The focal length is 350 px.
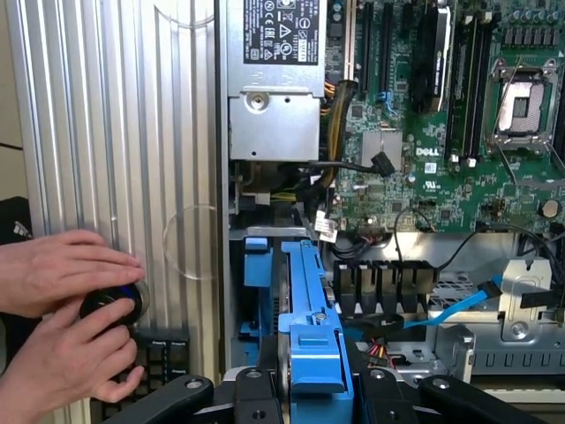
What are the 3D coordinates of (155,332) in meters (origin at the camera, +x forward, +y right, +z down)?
(0.452, -0.165, 0.152)

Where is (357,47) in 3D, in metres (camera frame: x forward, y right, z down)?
(0.370, 0.081, -0.181)

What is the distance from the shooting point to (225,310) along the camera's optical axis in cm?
26.2

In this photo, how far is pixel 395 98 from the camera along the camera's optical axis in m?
0.385

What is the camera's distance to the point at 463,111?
0.367 metres

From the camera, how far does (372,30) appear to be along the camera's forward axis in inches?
14.50

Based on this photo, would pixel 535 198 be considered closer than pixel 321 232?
No

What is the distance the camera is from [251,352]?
1.013 ft

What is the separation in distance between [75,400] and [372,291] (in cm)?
33.0

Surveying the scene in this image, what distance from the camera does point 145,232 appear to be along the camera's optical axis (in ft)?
1.414

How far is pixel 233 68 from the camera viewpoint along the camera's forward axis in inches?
9.23

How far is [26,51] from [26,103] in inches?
2.27

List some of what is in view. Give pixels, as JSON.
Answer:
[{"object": "blue data cable", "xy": [459, 309]}]

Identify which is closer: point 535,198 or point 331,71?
point 331,71

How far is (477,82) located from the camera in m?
0.375

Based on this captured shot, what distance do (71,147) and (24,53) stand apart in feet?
0.375

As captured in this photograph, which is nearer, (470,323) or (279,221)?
(279,221)

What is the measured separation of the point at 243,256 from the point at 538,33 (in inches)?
15.54
